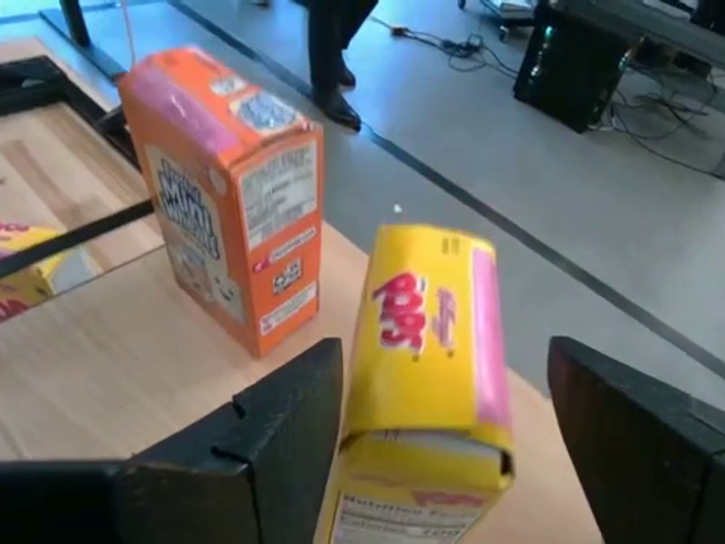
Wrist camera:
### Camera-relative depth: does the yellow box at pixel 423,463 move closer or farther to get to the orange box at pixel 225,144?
farther

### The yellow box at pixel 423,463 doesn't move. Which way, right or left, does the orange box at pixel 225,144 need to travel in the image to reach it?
right

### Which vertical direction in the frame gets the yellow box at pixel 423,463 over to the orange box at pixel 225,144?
up

